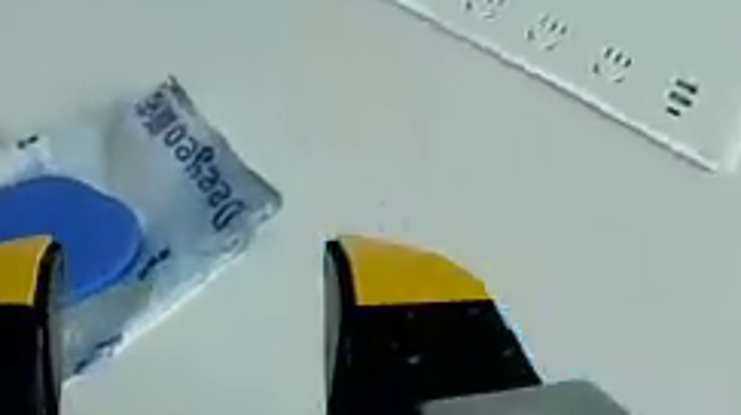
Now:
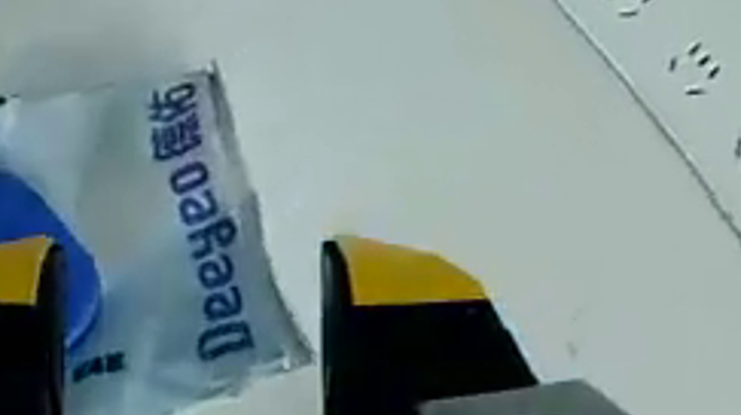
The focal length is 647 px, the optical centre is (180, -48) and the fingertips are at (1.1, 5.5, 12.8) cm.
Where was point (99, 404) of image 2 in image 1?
[163, 278]
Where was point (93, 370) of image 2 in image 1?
[152, 265]
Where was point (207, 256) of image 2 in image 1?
[200, 175]
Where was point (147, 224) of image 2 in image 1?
[158, 169]
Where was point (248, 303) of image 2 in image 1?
[236, 187]
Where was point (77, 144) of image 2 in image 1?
[96, 147]
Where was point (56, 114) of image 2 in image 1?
[76, 135]
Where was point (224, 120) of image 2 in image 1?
[185, 102]
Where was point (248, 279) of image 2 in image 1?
[231, 174]
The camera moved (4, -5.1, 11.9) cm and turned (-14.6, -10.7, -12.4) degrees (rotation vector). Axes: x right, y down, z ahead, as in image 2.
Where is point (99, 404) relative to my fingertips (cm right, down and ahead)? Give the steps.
Match in image 1: (163, 278)
Lens distortion: too large to triangulate
Depth by eye ~ 14.0 cm
Right of the camera ~ -2.2 cm
Down from the camera ~ 12.0 cm
From the fingertips = (right, down, depth) - fingertips = (-2.2, 12.0, 14.0) - (1.1, 5.5, 12.8) = (-3.3, 6.5, 1.2) cm
Would closing now pinch that exact spot? no
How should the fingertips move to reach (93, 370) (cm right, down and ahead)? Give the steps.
Match in image 1: (152, 265)
Lens distortion: too large to triangulate
Depth by eye ~ 14.7 cm
Right of the camera ~ -2.4 cm
Down from the camera ~ 11.3 cm
From the fingertips = (right, down, depth) - fingertips = (-2.4, 11.3, 14.7) - (1.1, 5.5, 12.8) = (-3.5, 5.8, 1.9) cm
Would closing now pinch that exact spot? no
